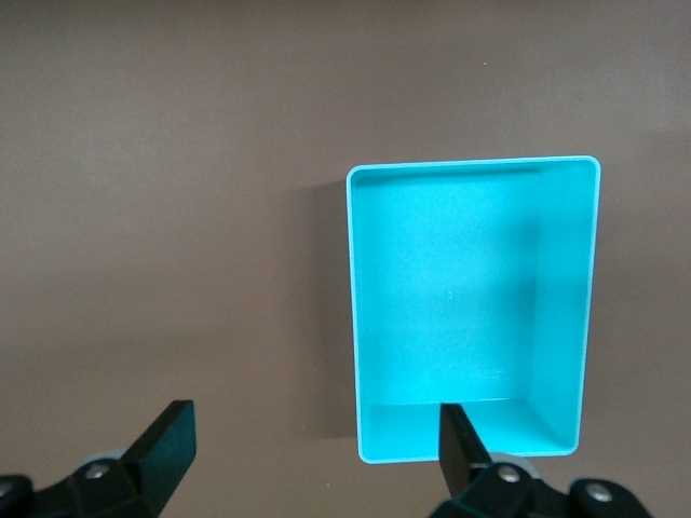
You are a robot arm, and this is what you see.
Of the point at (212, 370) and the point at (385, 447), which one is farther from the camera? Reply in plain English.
The point at (212, 370) is deeper.
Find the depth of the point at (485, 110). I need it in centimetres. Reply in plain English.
I'd say 47.9 cm.
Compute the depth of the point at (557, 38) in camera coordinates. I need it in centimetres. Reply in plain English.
46.4 cm or so.
